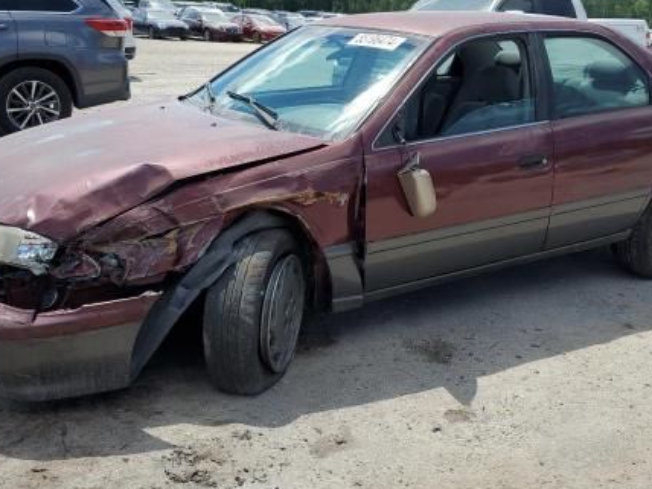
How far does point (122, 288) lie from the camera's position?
314 cm

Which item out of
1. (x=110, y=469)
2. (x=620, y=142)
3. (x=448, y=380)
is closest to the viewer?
(x=110, y=469)

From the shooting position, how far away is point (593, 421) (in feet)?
11.5

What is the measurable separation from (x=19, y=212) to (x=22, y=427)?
0.83 m

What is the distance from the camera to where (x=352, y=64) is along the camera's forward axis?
4.24 meters

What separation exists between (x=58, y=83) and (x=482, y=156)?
5.84 metres

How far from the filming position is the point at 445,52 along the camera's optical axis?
409 centimetres

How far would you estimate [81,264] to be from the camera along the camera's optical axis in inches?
120

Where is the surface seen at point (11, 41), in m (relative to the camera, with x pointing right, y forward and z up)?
(-3.18, 8.11, 2.05)

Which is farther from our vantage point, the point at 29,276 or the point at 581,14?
the point at 581,14

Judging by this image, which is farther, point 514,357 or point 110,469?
point 514,357

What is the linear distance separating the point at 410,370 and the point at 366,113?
4.03 feet

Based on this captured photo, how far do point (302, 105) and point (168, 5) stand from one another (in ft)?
125

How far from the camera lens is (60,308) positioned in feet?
9.95

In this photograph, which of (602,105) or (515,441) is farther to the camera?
(602,105)

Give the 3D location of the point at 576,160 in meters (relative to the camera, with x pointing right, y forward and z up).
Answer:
(1.38, 4.48, 0.46)

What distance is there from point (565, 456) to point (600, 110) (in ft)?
7.34

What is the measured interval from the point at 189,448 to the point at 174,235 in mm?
814

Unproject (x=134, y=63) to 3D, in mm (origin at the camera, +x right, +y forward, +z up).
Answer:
(-4508, 18949, 4273)

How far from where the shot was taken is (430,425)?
340 cm

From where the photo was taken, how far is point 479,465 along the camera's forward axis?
3134 mm

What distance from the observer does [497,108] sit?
14.1 feet

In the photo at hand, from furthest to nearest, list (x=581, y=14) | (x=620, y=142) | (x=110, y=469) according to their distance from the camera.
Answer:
1. (x=581, y=14)
2. (x=620, y=142)
3. (x=110, y=469)
